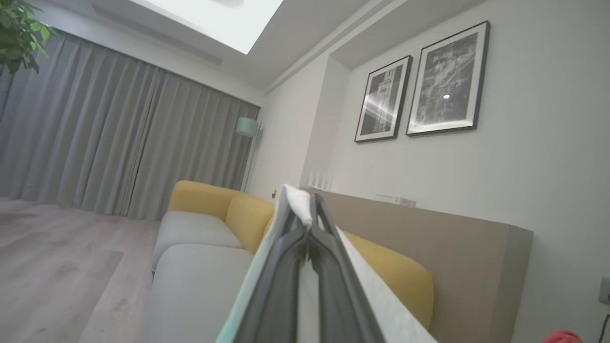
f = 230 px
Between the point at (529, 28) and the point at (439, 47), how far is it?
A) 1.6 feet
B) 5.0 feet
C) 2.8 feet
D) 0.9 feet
A
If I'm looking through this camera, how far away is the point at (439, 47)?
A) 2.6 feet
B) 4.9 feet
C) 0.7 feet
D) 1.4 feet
B
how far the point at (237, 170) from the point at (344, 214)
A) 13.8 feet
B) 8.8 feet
B
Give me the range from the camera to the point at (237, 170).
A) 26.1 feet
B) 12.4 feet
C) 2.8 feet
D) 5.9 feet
B
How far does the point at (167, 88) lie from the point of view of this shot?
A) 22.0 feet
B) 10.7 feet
B
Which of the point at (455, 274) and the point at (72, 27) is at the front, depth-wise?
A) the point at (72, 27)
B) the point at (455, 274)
B
